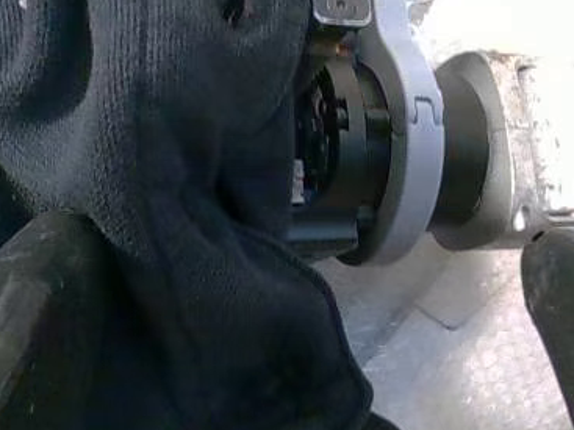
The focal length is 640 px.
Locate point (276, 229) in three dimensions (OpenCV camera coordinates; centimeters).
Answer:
(-0.2, 0.3, 11.3)

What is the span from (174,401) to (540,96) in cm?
11.5

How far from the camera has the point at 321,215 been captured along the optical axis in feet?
0.445

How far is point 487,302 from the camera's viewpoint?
0.264 meters

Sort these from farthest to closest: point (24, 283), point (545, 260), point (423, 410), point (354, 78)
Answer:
point (423, 410) → point (354, 78) → point (545, 260) → point (24, 283)

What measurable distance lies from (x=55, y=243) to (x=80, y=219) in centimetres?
1.0

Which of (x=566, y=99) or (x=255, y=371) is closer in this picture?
(x=255, y=371)

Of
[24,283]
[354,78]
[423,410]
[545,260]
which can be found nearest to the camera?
[24,283]

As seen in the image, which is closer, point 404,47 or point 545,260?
point 545,260

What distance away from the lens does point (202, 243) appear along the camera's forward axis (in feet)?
0.314

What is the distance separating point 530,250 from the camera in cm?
10.1

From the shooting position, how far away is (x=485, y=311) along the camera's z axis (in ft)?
0.872

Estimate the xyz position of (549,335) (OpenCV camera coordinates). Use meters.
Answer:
(0.039, 0.018, 0.095)

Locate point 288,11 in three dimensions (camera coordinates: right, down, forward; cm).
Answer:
(0.0, -3.2, 9.8)

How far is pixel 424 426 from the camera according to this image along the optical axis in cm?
26.3

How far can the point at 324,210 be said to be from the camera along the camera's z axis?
0.445ft

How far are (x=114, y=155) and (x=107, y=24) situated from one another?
0.058 feet

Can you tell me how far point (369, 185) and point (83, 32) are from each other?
0.069 meters

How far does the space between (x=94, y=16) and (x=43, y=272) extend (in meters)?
0.036

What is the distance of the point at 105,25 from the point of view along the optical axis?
8.3 centimetres

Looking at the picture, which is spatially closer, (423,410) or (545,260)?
(545,260)

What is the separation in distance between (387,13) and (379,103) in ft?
0.074

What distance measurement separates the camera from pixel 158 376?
0.102m
